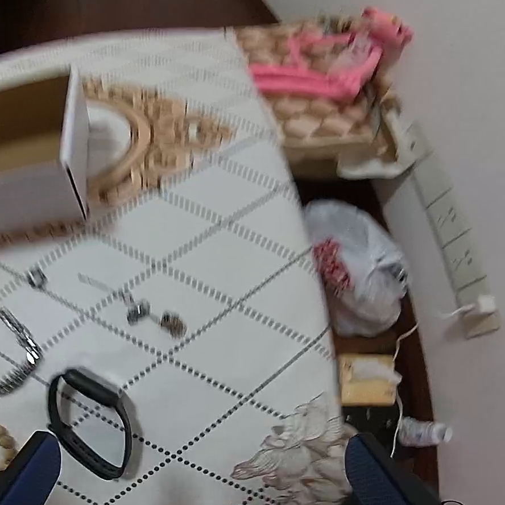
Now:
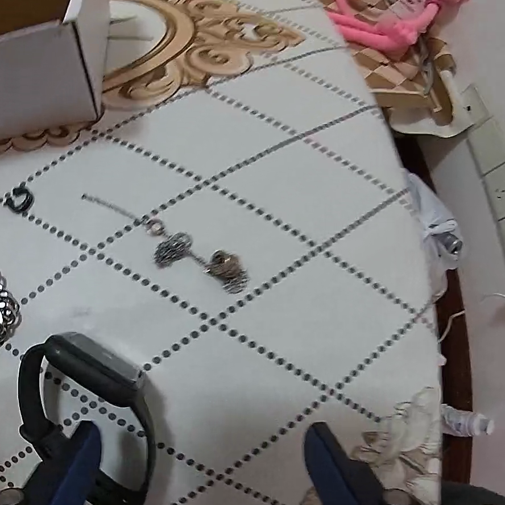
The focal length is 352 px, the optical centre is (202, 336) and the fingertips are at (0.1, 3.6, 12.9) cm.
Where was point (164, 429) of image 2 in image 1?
[137, 426]
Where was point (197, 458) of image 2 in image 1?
[158, 444]
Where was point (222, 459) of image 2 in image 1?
[174, 444]
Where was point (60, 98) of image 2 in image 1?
[59, 207]
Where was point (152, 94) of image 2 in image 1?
[121, 196]
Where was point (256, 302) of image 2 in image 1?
[193, 343]
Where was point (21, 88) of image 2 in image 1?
[32, 202]
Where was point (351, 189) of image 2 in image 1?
[260, 259]
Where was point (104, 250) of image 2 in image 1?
[94, 313]
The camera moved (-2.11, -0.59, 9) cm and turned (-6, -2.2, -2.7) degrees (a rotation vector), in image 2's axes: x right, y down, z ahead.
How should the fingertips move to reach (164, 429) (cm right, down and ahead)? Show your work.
Match in image 1: (137, 426)
Lens distortion: small
With the camera's turn undone = (137, 426) rotated by (6, 2.2, 2.7) degrees = (149, 384)
Parallax in y = 384 - 429 = -45 px
Pixels from centre = 384 - 336 = 48 px
Depth = (focal length * move down - pixels from centre * move ahead) / parallax = (352 * (-0.59) - 48 * 9) / (-45) = (-207.68 - 432) / (-45) = -639.68 / (-45) = 14.2 cm
Right of the camera ~ -1.6 cm
Down from the camera ~ 3.9 cm
From the fingertips = (right, down, depth) - fingertips = (-1.6, 3.9, 14.2) - (0.1, 3.6, 12.9) = (-1.7, 0.3, 1.3) cm
Between the fingers? maybe
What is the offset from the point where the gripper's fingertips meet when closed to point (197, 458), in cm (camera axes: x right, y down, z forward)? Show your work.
Match in image 1: (158, 444)
Lens distortion: small
With the camera's turn undone = (158, 444) rotated by (6, 2.2, 2.7) degrees = (169, 403)
Parallax in y = 403 - 458 = -55 px
Pixels from centre = 403 - 336 = 67 px
Depth = (focal length * move down - pixels from centre * move ahead) / parallax = (352 * (-0.59) - 67 * 9) / (-55) = (-207.68 - 603) / (-55) = -810.68 / (-55) = 14.7 cm
Right of the camera ~ -0.2 cm
Down from the camera ~ 5.3 cm
From the fingertips = (right, down, depth) - fingertips = (-0.2, 5.3, 14.7) - (0.1, 3.6, 12.9) = (-0.3, 1.7, 1.8) cm
Between the fingers? no
